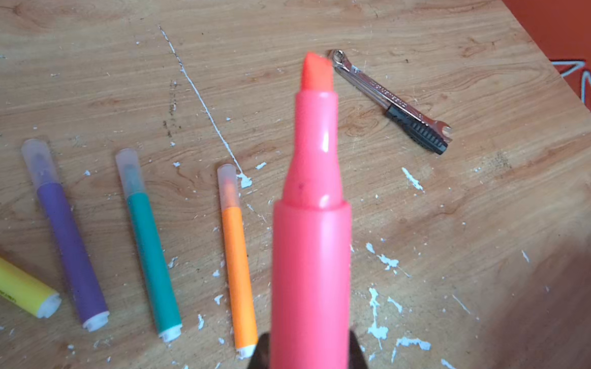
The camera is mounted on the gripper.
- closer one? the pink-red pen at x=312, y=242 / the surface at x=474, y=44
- The pink-red pen at x=312, y=242, I think.
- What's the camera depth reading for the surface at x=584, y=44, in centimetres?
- Estimated at 55.1 centimeters.
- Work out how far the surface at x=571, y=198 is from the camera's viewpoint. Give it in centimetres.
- Roughly 41.6 centimeters from the viewpoint.
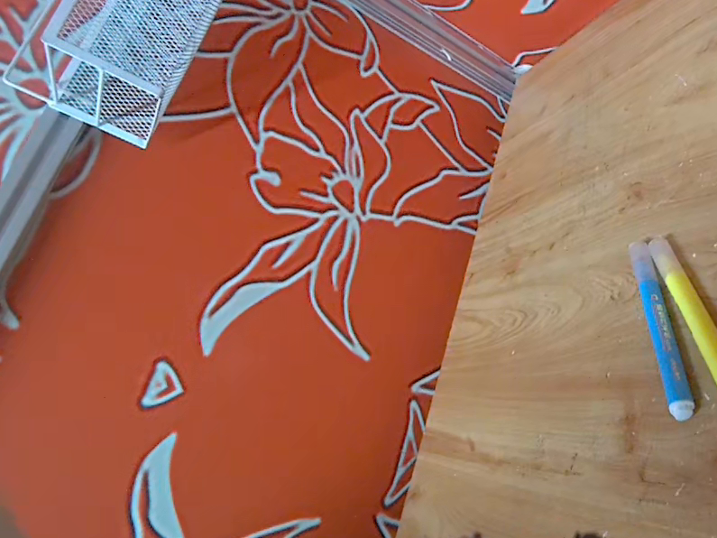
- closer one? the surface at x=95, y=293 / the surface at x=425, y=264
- The surface at x=95, y=293, I think.
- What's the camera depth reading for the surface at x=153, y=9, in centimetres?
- Estimated at 56.7 centimeters.
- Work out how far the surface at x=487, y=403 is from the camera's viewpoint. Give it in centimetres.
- Roughly 56.8 centimeters from the viewpoint.
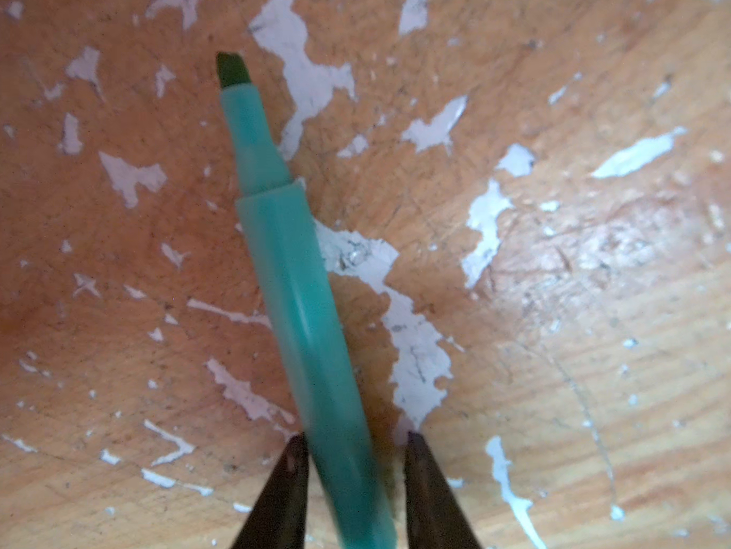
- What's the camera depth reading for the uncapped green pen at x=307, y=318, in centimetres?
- Estimated at 7.8 centimeters.
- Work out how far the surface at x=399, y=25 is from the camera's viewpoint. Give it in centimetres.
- Roughly 7.0 centimeters from the viewpoint.
